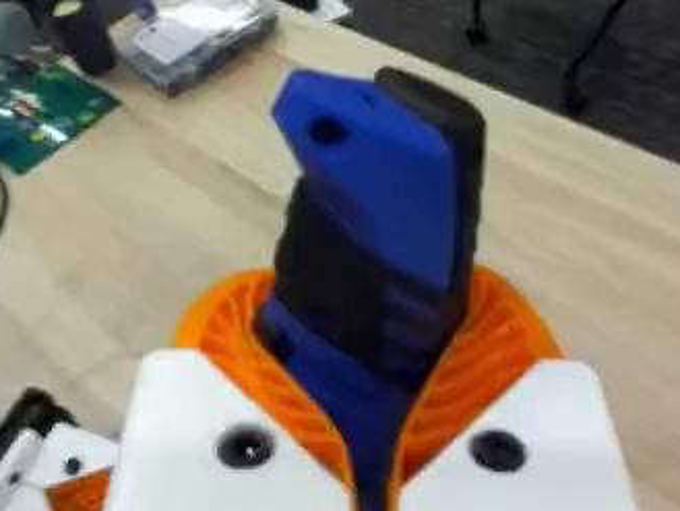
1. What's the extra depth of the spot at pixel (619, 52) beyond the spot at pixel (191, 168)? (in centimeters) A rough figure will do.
134 centimetres, approximately.
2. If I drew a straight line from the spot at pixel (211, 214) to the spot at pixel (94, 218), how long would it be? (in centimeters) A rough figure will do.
14 centimetres or so.
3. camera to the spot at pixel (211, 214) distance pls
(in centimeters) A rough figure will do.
Around 83 centimetres.
